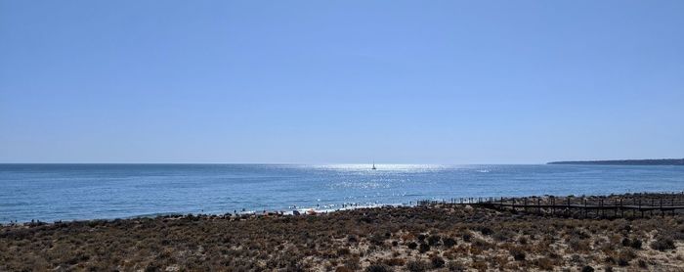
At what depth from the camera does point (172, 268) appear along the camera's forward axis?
20266 mm

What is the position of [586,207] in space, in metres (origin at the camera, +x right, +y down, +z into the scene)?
(22.02, 6.46, 48.34)

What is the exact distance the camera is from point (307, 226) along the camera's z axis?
37094mm

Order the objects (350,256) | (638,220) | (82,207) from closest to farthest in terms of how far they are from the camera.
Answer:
1. (350,256)
2. (638,220)
3. (82,207)

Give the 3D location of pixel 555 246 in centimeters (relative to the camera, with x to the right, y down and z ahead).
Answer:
(898, 463, 2261)

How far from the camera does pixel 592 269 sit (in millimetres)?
17250

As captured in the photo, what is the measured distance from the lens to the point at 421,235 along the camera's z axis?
26.0 m

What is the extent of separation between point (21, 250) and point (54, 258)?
5.46m

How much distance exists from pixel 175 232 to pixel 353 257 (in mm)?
17490

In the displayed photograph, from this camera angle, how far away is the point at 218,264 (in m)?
20.4

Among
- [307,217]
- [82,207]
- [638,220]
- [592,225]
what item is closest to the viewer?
[592,225]

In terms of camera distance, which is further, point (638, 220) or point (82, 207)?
point (82, 207)

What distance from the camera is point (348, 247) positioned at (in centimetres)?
2419

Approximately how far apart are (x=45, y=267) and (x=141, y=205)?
60.0 meters

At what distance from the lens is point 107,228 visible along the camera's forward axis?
40.2 meters

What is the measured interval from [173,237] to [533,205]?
3541 centimetres

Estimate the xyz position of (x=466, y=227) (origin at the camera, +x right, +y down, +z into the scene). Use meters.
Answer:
(6.94, 5.09, 29.94)

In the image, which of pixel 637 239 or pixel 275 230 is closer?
pixel 637 239

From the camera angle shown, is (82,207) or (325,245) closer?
(325,245)

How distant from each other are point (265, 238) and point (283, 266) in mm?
9300

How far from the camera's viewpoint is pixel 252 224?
40938 millimetres

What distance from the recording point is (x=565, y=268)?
17.9 m

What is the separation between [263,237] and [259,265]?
9562mm
